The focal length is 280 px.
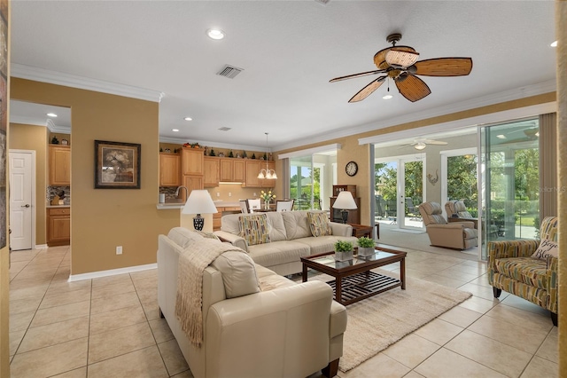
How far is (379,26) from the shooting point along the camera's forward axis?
8.61ft

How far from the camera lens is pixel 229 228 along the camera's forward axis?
13.3ft

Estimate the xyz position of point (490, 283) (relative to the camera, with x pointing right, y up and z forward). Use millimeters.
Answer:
(2396, -1093, 3211)

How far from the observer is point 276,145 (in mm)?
9375

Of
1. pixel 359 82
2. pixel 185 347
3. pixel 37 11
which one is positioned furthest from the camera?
pixel 359 82

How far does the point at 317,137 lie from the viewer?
25.7 feet

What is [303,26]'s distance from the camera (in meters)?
2.62

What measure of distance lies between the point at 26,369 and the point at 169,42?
3053 mm

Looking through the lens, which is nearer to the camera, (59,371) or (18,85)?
(59,371)

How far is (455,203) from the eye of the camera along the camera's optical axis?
7039mm

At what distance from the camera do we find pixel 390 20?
2.54m

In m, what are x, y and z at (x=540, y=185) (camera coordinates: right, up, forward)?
(3.85, 0.06, 4.14)

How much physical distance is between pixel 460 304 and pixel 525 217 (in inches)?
96.4

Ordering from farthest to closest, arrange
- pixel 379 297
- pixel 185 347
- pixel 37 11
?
pixel 379 297, pixel 37 11, pixel 185 347

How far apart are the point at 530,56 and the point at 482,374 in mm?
3428

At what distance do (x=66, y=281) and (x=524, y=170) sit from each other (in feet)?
22.9

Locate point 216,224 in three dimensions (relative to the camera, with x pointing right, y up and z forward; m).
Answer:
(-1.95, -1.02, 8.09)

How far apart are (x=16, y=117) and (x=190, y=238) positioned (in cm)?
610

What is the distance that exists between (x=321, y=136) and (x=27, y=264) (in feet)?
22.2

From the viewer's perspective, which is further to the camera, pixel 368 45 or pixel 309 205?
pixel 309 205

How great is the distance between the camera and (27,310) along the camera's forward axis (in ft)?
9.68

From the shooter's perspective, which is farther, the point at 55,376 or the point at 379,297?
the point at 379,297

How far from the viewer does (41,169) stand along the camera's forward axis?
20.0 ft
